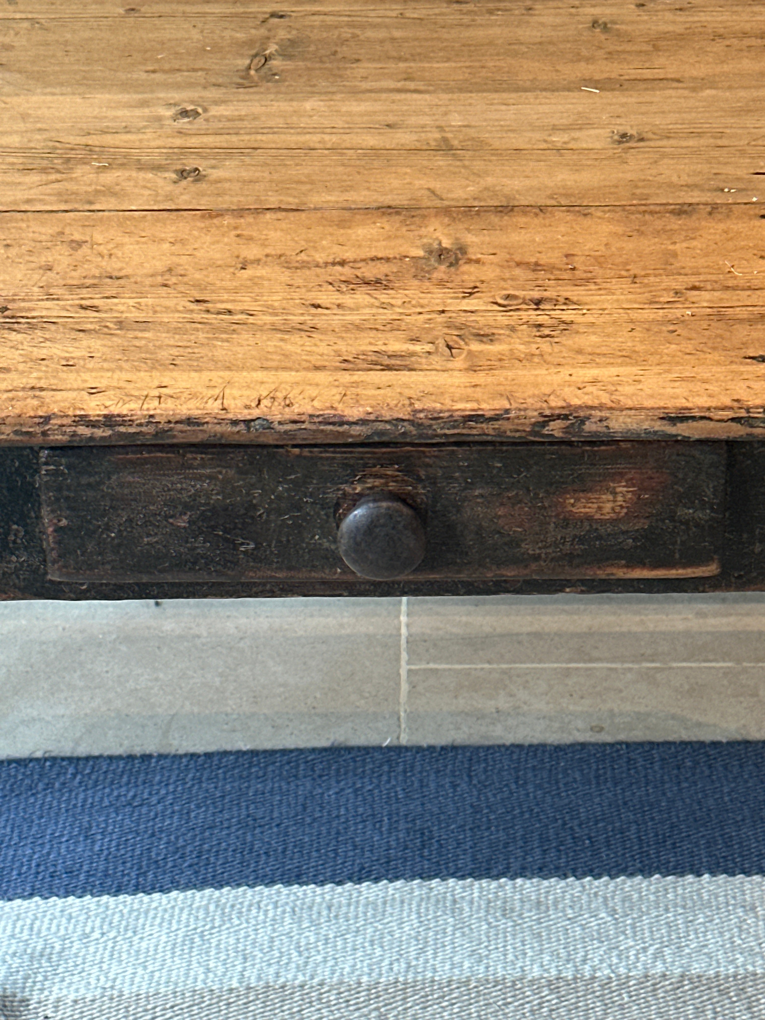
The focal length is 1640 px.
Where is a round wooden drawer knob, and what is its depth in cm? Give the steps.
Position in the image: (381, 537)
Opposite edges: (348, 514), (418, 562)
Span in pixels = √((418 - 348)² + (562 - 514)²) = 85 px
Actual span ≈ 4.3 cm
Distance = focal length · actual span / span in pixels = 1640 · 4.3 / 85 = 83.0 cm
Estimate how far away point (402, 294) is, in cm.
88.3
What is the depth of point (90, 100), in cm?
104.6
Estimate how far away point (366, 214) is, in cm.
94.2
